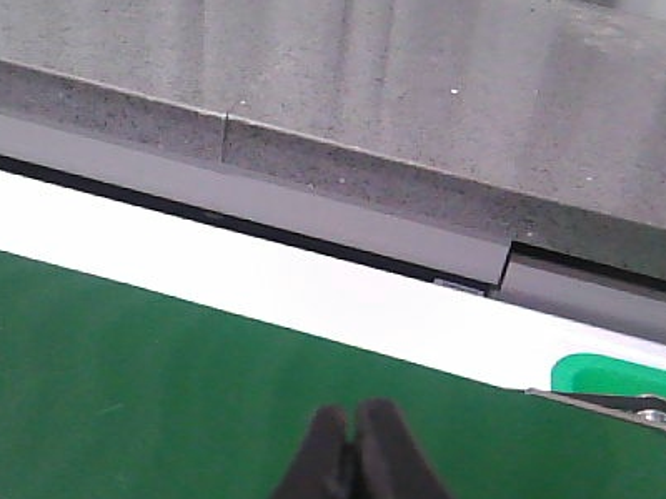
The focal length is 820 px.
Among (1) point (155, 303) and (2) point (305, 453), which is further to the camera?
(1) point (155, 303)

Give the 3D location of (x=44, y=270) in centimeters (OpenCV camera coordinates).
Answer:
(-15.4, 1.1, 44.3)

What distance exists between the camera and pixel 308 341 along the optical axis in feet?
1.405

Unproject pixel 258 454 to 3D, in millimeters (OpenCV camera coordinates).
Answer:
(-32, 90, 360)

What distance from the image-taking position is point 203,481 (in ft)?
1.126

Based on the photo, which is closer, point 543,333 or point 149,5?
point 543,333

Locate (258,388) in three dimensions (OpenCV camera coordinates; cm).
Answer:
(-3.5, 6.6, 39.3)

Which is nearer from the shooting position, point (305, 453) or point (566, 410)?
point (305, 453)

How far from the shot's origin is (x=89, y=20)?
2.279 ft

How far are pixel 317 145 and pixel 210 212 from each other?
0.366ft

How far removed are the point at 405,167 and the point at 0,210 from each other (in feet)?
0.966

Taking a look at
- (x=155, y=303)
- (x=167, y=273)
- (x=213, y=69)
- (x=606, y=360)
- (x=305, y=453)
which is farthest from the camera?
(x=213, y=69)

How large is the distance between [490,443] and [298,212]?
0.280 metres

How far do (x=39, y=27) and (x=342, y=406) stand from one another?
17.28 inches

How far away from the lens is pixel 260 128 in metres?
0.585

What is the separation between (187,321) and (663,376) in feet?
0.983

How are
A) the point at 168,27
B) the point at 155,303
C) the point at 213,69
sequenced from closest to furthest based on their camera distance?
1. the point at 155,303
2. the point at 213,69
3. the point at 168,27

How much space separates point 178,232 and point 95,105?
0.109 meters

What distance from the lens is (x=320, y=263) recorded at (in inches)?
24.18

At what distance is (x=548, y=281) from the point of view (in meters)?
0.604

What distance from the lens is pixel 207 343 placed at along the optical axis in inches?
16.34

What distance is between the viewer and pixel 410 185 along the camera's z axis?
57.8 cm

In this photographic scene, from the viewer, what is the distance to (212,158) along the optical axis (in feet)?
1.984
